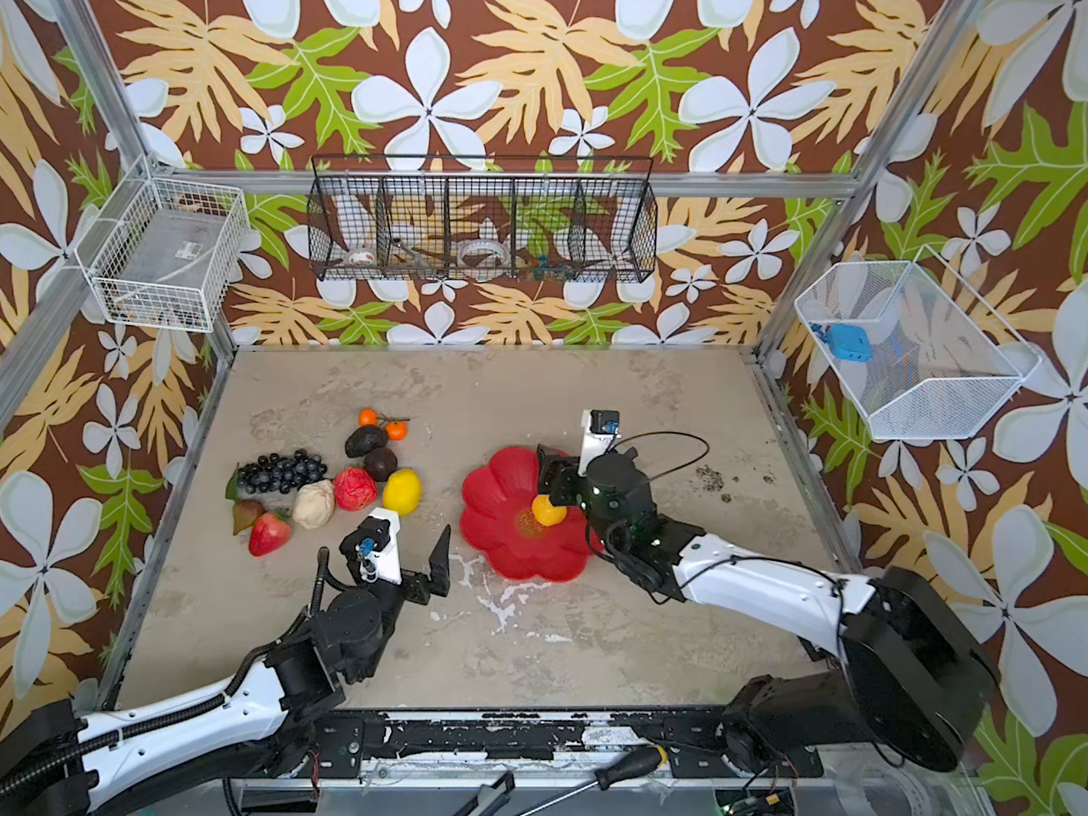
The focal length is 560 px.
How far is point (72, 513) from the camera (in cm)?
76.9
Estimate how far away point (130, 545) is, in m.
0.911
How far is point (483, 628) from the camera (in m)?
0.863
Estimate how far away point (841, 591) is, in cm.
48.1
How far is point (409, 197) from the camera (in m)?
0.947
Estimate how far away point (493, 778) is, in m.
0.745
